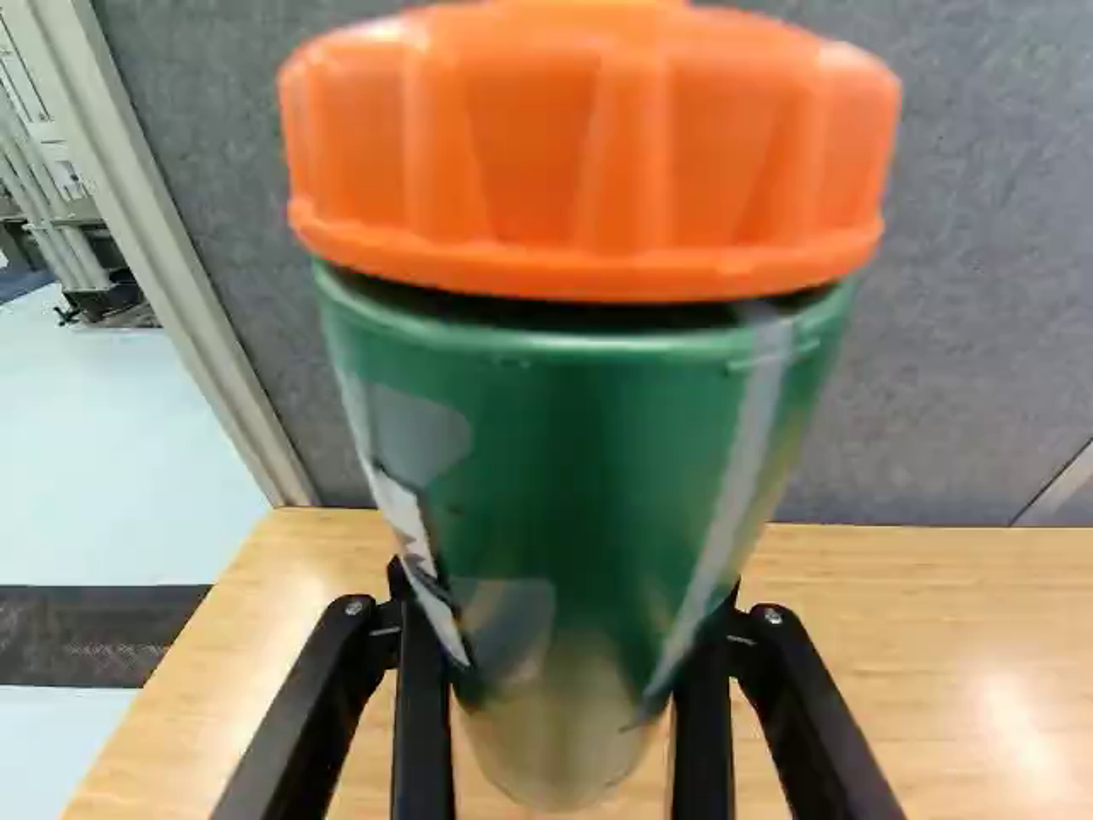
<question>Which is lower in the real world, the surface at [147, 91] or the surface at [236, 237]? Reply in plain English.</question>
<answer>It's the surface at [236, 237].</answer>
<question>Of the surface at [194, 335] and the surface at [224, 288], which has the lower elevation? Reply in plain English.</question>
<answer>The surface at [194, 335] is lower.</answer>
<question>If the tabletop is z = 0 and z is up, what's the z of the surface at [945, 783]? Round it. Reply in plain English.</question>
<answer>It's 0 cm up.</answer>
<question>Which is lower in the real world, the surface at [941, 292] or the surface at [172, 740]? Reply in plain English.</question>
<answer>The surface at [172, 740] is lower.</answer>
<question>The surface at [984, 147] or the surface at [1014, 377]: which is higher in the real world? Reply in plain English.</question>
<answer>It's the surface at [984, 147].</answer>
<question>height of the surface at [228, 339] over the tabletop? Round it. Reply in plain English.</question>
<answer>Its height is 19 cm.</answer>
